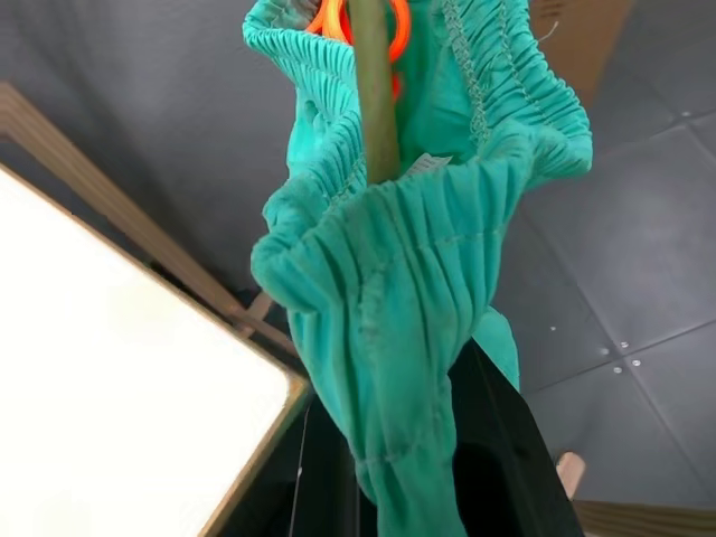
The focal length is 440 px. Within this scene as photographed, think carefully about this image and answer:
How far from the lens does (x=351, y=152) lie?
0.085 meters

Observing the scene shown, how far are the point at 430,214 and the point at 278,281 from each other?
0.024 metres

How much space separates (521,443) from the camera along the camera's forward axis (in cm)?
6.4

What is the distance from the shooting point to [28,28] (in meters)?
0.496

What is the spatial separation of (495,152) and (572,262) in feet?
3.346

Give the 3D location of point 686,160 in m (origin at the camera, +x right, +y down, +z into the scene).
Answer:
(0.783, -0.255, 1.025)

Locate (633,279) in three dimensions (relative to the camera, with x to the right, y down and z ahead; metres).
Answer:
(0.604, 0.021, 0.942)

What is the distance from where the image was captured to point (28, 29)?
1.627 ft

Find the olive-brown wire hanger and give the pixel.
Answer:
[376, 94]

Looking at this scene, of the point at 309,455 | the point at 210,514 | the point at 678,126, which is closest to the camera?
the point at 309,455

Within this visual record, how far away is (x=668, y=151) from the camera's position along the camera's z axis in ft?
3.428

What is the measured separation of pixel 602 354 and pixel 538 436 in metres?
0.984

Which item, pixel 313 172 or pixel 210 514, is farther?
pixel 210 514

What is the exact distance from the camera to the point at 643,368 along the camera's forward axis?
2.917 feet

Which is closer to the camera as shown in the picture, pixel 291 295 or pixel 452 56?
pixel 291 295

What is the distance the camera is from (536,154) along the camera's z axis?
0.080 m

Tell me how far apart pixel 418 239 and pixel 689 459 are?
3.416 ft

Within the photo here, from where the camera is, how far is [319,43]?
115 mm
